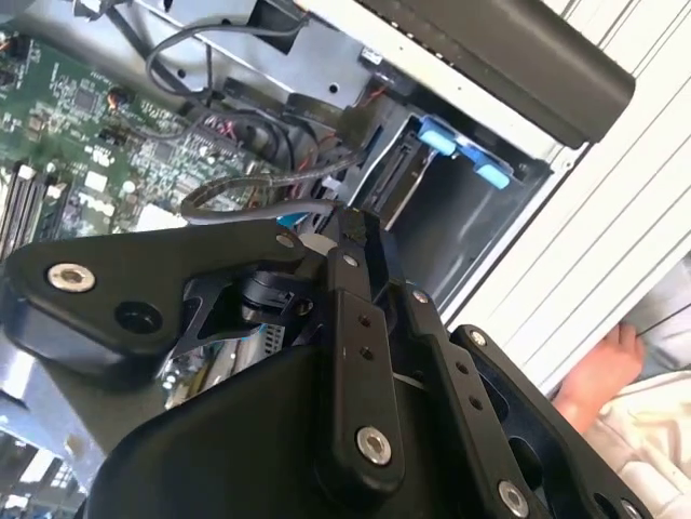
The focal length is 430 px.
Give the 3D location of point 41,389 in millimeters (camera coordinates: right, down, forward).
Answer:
(-47, 20, 66)

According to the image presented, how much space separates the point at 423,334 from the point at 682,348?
2.549ft

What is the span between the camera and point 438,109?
7.41 inches

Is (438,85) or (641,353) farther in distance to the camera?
(641,353)

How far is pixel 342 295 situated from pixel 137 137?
0.888ft

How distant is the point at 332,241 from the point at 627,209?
1.229 feet

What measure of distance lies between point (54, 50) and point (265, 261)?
0.914 feet

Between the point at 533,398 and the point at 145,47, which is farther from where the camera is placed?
the point at 145,47

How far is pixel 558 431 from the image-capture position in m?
0.091

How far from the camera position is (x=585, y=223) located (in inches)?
15.52

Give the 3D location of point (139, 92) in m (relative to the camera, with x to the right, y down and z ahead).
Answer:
(-0.144, -0.117, 0.297)

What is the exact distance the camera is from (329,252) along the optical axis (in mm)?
122

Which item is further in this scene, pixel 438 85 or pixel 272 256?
pixel 438 85

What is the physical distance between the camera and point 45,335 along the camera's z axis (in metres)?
0.063

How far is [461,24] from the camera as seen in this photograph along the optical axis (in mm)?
155

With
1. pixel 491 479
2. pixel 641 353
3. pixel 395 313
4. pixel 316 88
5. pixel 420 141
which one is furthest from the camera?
pixel 641 353

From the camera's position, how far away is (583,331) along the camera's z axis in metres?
0.458

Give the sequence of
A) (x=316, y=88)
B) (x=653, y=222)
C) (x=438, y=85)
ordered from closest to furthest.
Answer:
(x=438, y=85) → (x=316, y=88) → (x=653, y=222)

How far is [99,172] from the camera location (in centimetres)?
31.3

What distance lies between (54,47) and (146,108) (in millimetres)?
69

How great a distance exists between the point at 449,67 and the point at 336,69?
3.15 inches

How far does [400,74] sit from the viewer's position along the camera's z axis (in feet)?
0.594

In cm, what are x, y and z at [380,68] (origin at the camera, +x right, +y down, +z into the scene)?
(1.6, -8.4, 18.7)
